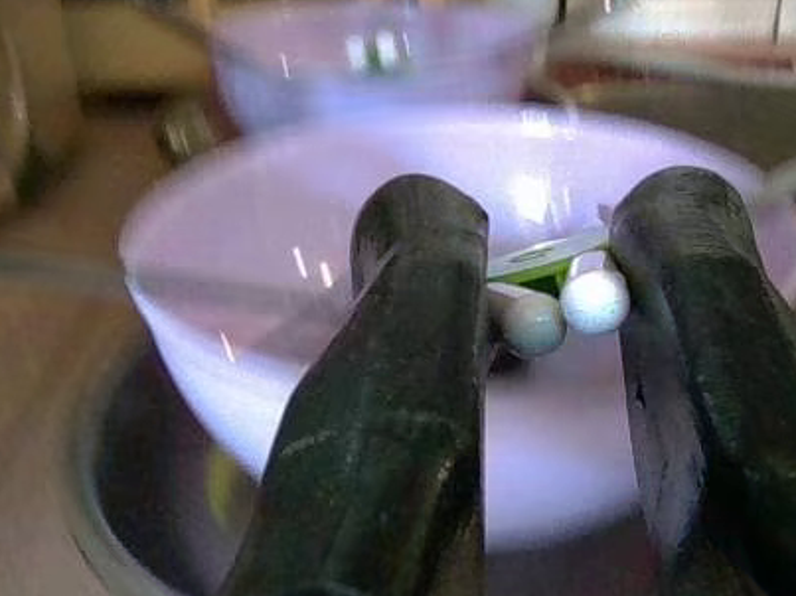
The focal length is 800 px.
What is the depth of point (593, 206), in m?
0.233
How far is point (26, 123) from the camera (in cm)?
31.4
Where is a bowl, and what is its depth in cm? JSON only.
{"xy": [275, 79], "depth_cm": 29.3}
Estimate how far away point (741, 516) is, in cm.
5.8
